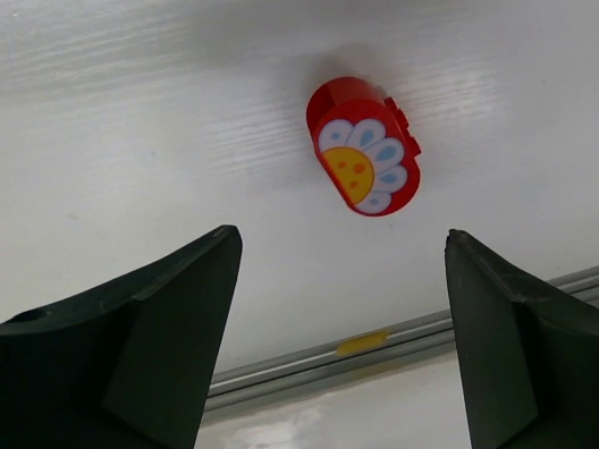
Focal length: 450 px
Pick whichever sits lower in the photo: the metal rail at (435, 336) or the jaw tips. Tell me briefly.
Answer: The metal rail at (435, 336) is lower in the photo.
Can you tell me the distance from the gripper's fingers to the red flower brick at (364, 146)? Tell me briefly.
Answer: Approximately 5.9 centimetres.
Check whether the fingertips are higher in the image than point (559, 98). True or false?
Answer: False.
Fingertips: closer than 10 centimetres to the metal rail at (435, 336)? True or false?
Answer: false
